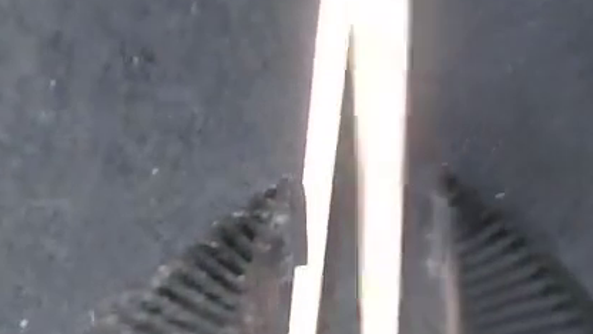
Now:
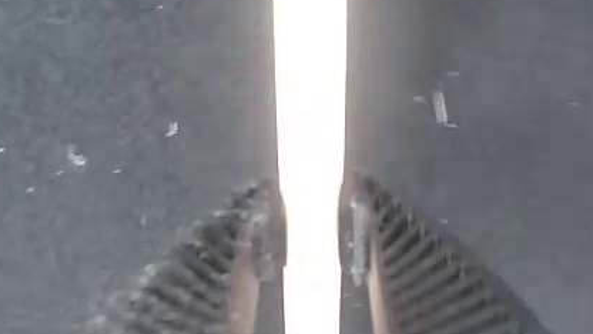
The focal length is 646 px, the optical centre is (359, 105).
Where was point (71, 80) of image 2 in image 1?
[80, 250]
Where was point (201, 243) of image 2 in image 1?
on the gripper
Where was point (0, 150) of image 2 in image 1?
[23, 323]
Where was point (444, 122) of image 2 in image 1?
hidden
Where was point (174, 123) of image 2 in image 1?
hidden
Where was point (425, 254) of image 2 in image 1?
on the gripper
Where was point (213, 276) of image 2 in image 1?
on the gripper
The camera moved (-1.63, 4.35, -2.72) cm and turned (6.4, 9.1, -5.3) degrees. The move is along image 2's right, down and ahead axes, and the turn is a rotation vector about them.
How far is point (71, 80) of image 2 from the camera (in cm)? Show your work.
Match in image 1: (80, 250)
Lens distortion: small
Corrected for the turn = (80, 250) rotated by (-6.4, -9.1, 5.3) degrees = (-81, 310)
Parallax in y = 310 - 80 = 230 px
Pixels from centre = 310 - 105 = 205 px
Depth = (focal length * move down - pixels from centre * move ahead) / parallax = (646 * 4.35 - 205 * (-2.72)) / 230 = (2810.1 - (-557.6)) / 230 = 3367.7 / 230 = 14.6 cm
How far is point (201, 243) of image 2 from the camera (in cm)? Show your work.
Match in image 1: it moves with the camera, so can't triangulate
Estimated depth ~ 10.6 cm
